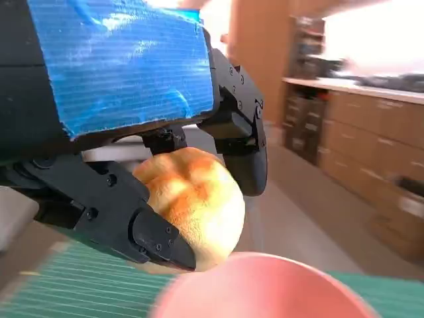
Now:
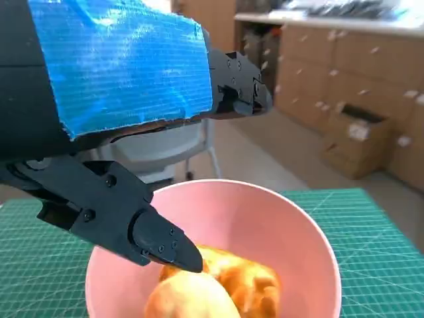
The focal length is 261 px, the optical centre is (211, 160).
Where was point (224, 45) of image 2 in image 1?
[271, 104]
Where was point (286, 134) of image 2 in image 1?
[329, 198]
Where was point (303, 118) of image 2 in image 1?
[348, 183]
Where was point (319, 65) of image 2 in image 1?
[369, 132]
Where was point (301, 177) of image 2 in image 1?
[345, 247]
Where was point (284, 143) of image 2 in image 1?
[327, 207]
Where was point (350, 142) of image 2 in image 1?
[403, 216]
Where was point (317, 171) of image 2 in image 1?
[364, 244]
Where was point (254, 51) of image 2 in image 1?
[300, 112]
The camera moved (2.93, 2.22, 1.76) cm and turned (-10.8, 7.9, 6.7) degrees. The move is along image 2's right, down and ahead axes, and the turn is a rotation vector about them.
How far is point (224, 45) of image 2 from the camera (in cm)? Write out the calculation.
In image 1: (271, 104)
Lens distortion: small
Corrected for the turn = (271, 104) rotated by (10.8, -7.9, -6.7) degrees = (226, 47)
Parallax in x = 226 - 224 = 2 px, too small to triangulate
Depth ~ 317.8 cm
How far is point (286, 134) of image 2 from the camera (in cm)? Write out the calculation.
In image 1: (329, 198)
Lens distortion: small
Corrected for the turn = (329, 198) rotated by (10.8, -7.9, -6.7) degrees = (288, 137)
Parallax in y = 137 - 134 = 3 px, too small to triangulate
Depth ~ 211.7 cm
